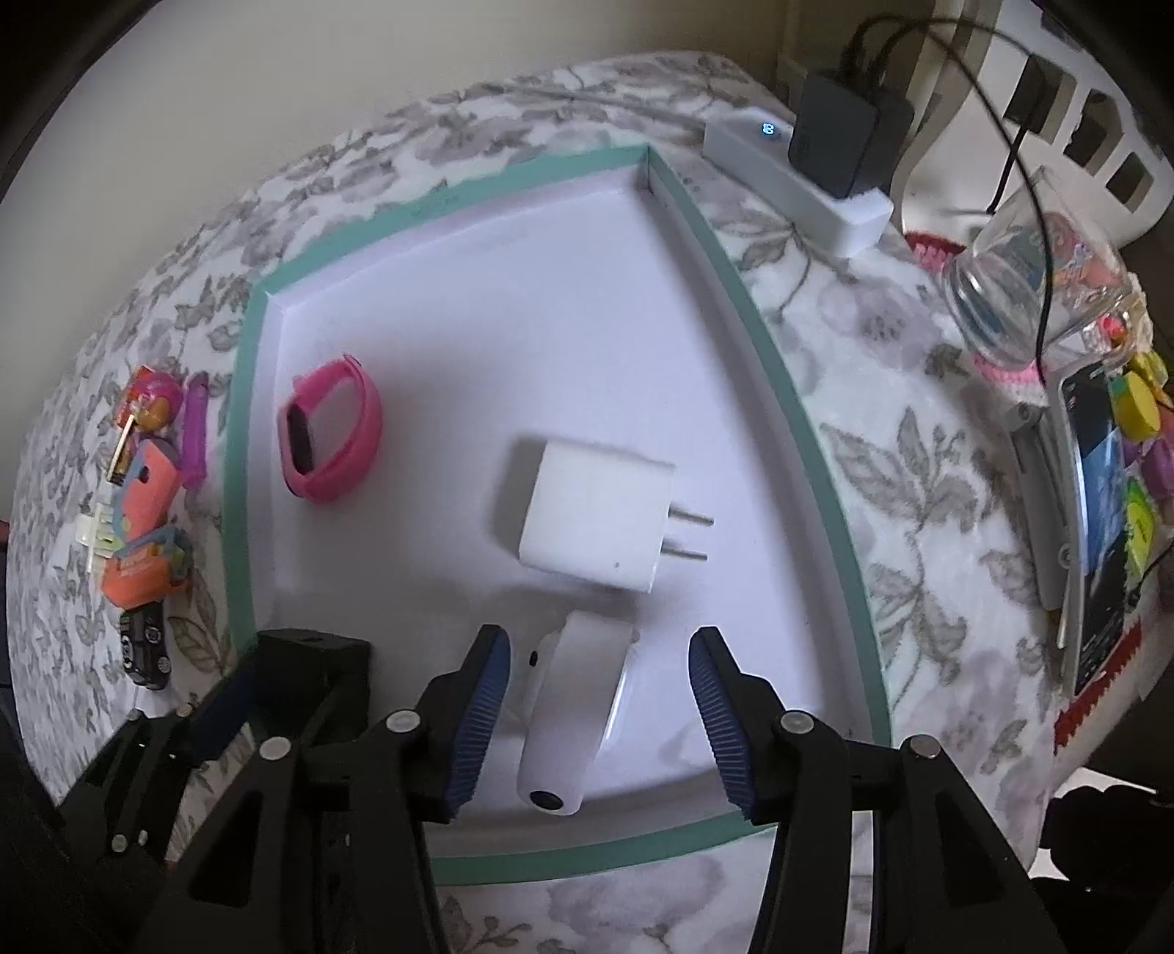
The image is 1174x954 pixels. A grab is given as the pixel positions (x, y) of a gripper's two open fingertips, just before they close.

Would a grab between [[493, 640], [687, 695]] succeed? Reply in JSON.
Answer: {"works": true}

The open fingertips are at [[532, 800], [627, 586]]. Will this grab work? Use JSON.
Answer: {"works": false, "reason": "blocked"}

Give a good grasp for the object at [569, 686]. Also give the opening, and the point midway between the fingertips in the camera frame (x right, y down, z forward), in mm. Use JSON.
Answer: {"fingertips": [[515, 680], [642, 721]], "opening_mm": 44, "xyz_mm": [-6, 61, 140]}

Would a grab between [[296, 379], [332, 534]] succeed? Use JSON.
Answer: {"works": true}

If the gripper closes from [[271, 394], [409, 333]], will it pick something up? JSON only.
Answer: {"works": false, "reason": "slips"}

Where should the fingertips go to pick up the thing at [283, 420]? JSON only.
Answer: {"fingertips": [[288, 514], [388, 354]]}

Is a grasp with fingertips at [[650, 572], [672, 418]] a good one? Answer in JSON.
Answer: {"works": false, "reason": "finger_hits_object"}

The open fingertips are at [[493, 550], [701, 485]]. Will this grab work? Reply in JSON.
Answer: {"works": true}

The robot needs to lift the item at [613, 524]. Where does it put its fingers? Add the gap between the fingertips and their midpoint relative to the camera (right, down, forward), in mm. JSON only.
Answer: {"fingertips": [[513, 506], [692, 546]], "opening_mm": 64, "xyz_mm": [2, 3, 154]}

